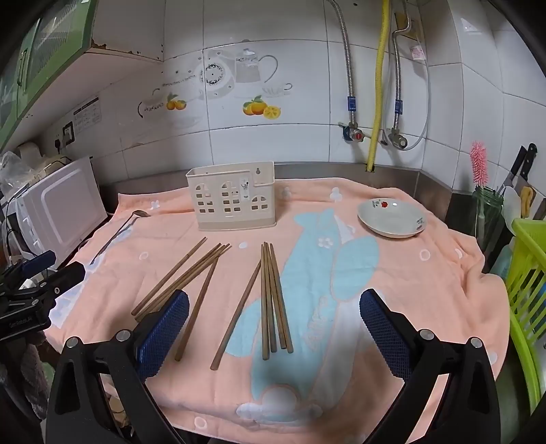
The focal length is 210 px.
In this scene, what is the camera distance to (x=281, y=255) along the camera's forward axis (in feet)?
1.350

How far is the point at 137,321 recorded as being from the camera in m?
0.270

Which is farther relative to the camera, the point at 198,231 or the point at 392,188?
the point at 392,188

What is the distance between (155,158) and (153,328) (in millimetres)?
648

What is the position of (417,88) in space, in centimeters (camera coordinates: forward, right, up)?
(39.6, 42.8, 42.3)

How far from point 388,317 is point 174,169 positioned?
2.171ft

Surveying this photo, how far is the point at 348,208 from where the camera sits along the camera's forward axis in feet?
1.804

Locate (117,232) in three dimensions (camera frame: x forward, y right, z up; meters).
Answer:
(0.478, -0.440, -0.001)

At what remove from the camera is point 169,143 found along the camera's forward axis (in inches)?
21.12

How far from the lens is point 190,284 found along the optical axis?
1.143 ft

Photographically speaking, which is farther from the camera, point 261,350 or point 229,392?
point 261,350

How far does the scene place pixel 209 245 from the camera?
446 millimetres

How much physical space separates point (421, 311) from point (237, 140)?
579mm

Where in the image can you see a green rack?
[529,290]

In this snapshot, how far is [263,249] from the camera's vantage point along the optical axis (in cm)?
42.3

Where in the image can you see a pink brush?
(479, 164)

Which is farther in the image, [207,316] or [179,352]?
[207,316]

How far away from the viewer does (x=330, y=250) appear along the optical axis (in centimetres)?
41.6

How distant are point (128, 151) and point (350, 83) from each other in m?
0.694
